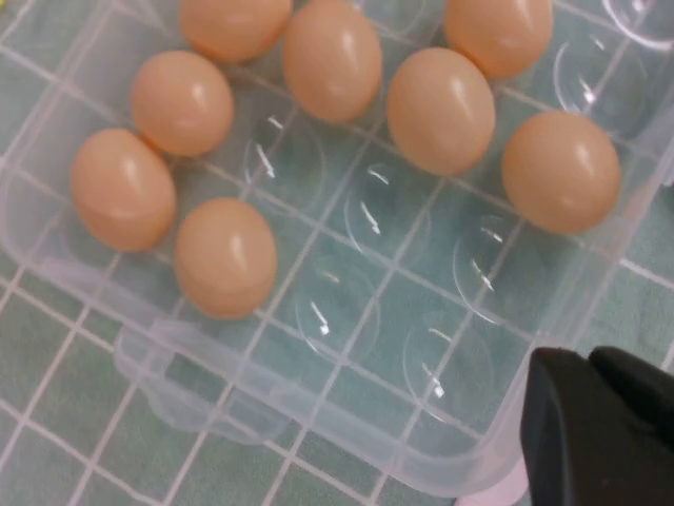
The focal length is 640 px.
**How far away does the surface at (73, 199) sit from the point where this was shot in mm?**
It's roughly 280 millimetres from the lens.

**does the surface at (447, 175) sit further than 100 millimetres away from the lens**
yes

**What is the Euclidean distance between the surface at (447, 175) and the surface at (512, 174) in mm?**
It's about 29 millimetres.

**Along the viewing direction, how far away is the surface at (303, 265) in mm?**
It's about 291 millimetres away.

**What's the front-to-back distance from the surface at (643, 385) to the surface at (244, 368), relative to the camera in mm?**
The surface at (244, 368) sits 198 millimetres further back.

